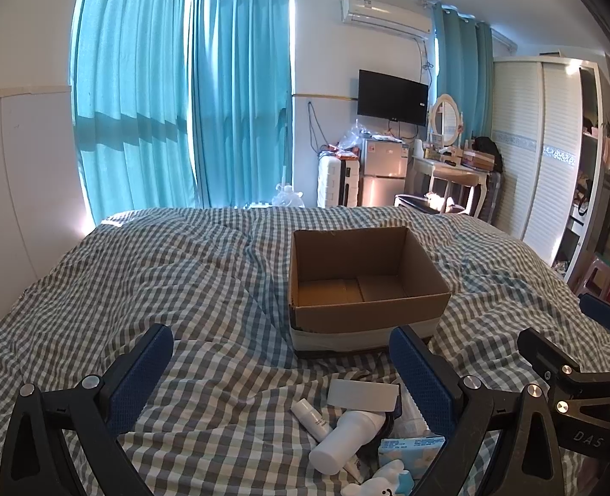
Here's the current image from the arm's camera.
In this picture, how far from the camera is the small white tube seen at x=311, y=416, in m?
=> 0.229 m
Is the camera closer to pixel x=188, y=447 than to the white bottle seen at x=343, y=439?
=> Yes
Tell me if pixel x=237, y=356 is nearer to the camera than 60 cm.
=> Yes
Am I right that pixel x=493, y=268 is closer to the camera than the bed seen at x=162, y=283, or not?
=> No
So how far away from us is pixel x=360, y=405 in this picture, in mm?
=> 226 mm
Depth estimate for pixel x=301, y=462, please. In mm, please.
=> 177 mm
